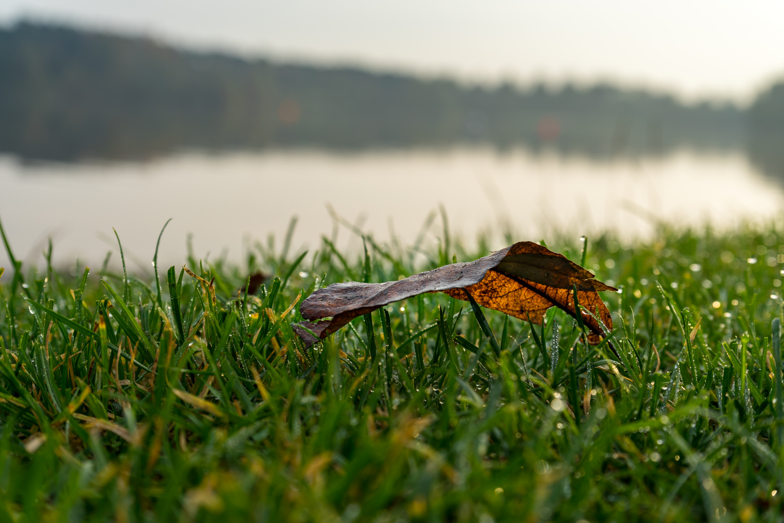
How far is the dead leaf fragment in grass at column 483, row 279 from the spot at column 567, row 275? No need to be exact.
Approximately 30 mm.

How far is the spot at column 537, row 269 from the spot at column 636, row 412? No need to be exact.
Approximately 57 mm.

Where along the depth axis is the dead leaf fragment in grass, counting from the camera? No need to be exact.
236 mm.

